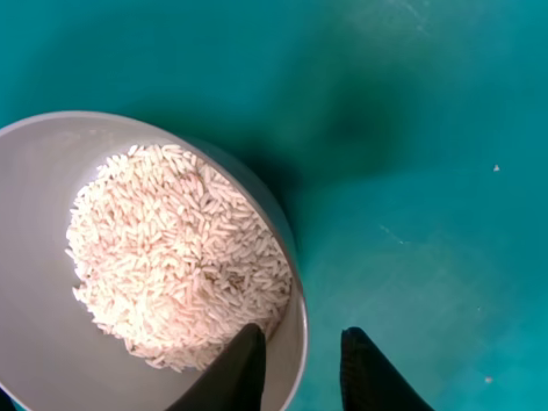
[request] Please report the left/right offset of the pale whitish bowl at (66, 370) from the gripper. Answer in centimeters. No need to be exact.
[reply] 9 cm to the left
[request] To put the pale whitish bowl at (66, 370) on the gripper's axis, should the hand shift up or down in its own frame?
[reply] Down
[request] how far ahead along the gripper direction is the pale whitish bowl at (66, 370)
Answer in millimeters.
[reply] About 26 mm
